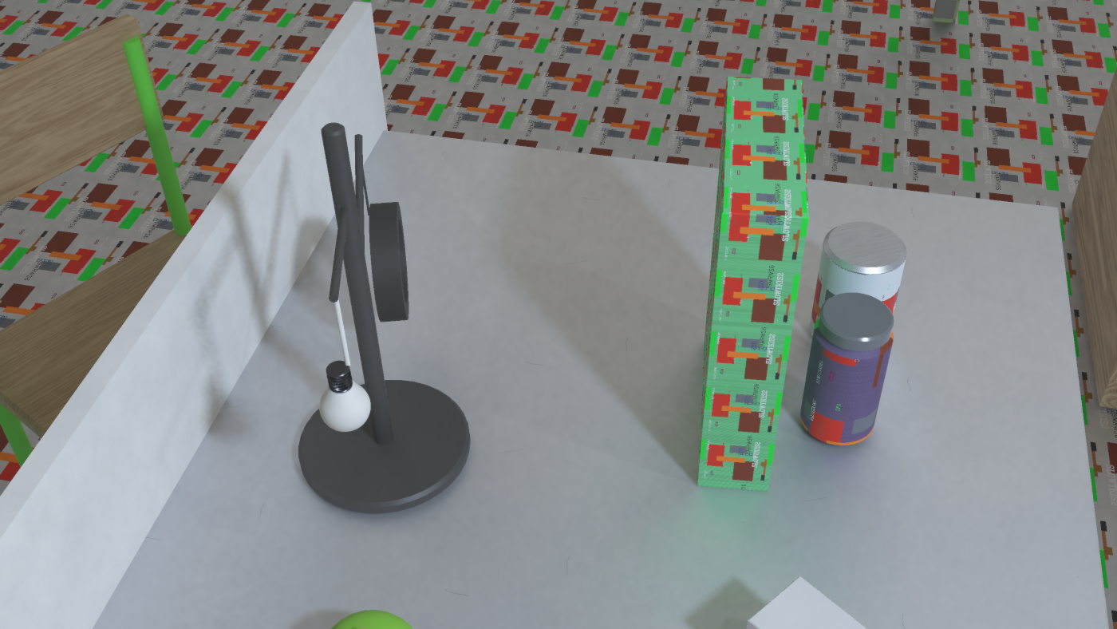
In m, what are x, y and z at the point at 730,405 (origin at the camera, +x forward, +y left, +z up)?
(0.979, -0.136, -0.072)

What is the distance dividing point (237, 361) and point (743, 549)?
0.49 metres

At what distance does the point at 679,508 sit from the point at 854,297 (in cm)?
22.9

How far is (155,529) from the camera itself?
102.5cm

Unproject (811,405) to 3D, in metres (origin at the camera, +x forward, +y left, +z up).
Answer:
(1.063, -0.218, -0.078)

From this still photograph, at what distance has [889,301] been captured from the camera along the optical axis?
44.06 inches

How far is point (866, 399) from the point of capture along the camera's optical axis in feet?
3.40

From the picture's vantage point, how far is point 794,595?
2.875 feet

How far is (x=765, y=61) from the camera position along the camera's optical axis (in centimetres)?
332.7

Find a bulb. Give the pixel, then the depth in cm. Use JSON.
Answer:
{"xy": [343, 400], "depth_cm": 86.5}

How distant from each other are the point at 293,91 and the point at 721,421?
1.816 feet

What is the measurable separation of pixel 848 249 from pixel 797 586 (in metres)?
0.35

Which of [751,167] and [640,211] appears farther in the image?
[640,211]

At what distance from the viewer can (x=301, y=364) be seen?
45.97 inches

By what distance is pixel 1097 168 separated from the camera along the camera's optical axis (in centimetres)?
263.6

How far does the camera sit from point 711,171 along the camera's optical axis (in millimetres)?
1387

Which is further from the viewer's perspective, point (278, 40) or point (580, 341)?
point (278, 40)
